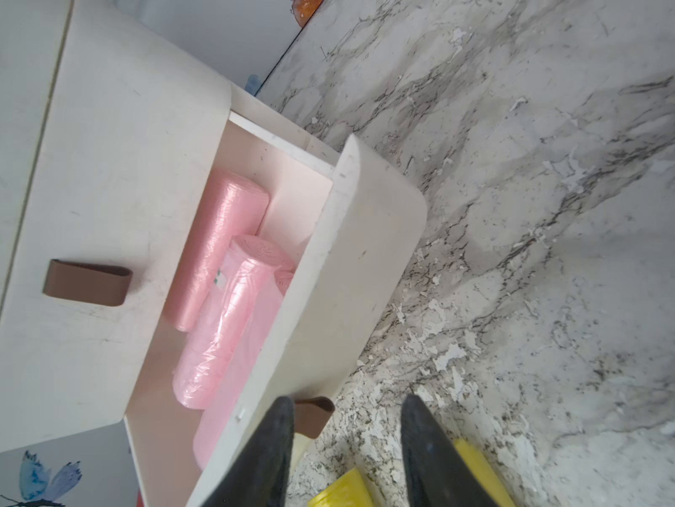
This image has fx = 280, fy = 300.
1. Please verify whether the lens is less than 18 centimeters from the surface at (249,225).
no
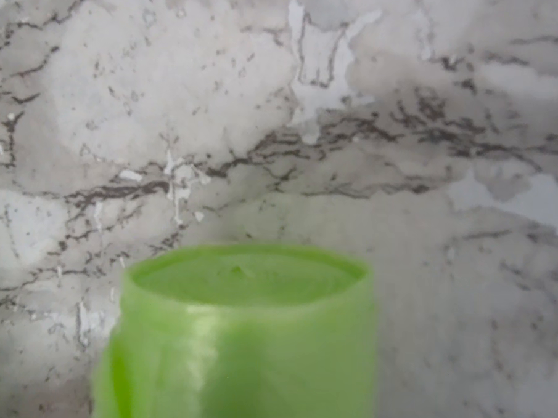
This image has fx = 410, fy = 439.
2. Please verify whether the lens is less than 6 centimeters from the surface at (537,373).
no
